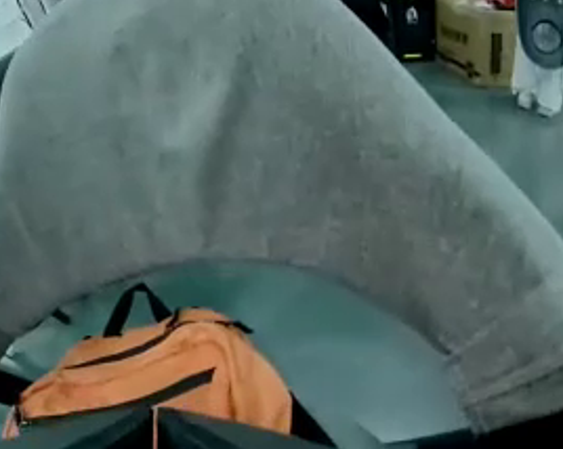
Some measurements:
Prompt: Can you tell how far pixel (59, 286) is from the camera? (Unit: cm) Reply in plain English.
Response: Looking through the camera, pixel (59, 286) is about 27.2 centimeters away.

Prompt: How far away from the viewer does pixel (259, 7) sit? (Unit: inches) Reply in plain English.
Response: From the viewpoint of this photo, pixel (259, 7) is 7.1 inches away.

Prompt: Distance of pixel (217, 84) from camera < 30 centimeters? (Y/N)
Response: Y.

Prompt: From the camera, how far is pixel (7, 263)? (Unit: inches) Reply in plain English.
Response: The depth of pixel (7, 263) is 8.9 inches.

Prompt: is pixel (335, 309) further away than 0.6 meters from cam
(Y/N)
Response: Y.

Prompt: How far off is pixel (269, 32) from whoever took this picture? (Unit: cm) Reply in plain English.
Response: The distance from the camera to pixel (269, 32) is 18.5 centimeters.

